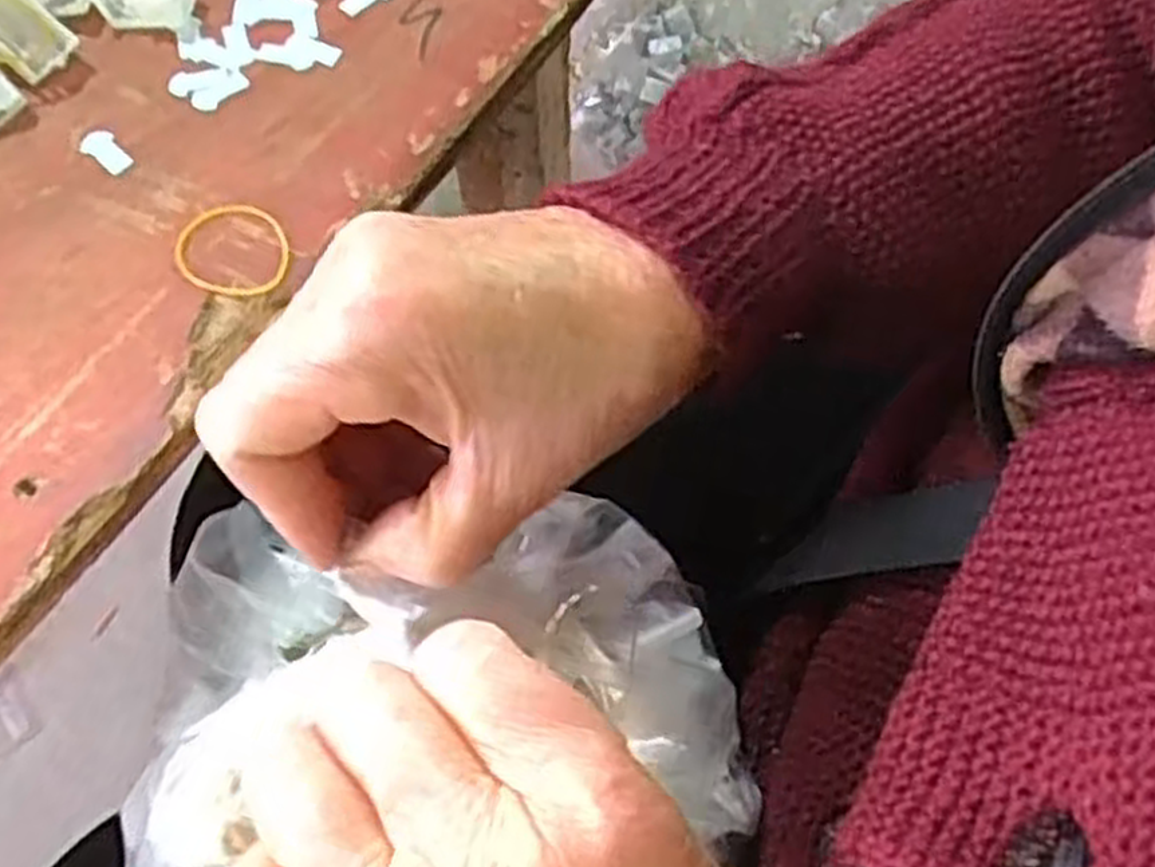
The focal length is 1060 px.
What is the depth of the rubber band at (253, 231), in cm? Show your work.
Edge pixels: (172, 252), (292, 252)
True span ≈ 3.3 cm
Span in pixels = 292 - 172 = 120 px
Depth = focal length · true span / span in pixels = 1060 · 3.3 / 120 = 29.1 cm
